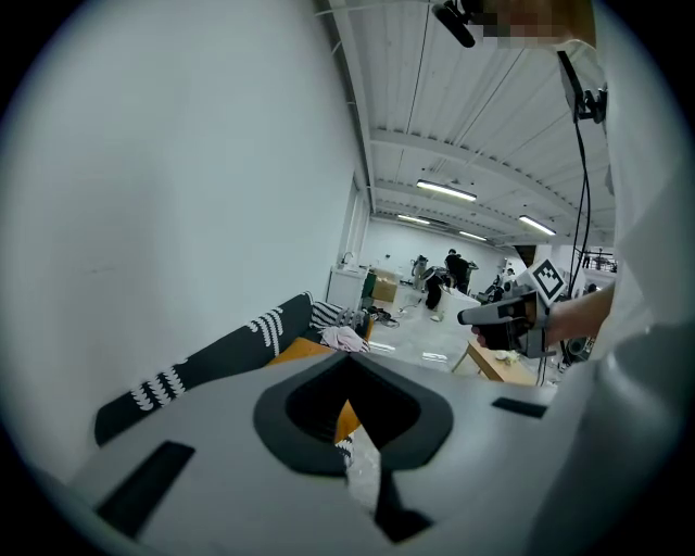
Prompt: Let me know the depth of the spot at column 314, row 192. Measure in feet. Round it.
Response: Around 4 ft.

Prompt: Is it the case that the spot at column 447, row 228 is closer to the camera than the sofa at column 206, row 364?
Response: No.

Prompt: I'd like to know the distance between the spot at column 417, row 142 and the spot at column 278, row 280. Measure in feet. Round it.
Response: Around 8 ft.

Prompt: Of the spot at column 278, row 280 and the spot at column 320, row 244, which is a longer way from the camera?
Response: The spot at column 320, row 244.

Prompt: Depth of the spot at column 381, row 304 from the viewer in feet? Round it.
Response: Around 12 ft.

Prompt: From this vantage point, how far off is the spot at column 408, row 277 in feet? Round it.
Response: Around 16 ft.

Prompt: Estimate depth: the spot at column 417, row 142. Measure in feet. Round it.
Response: Around 6 ft.

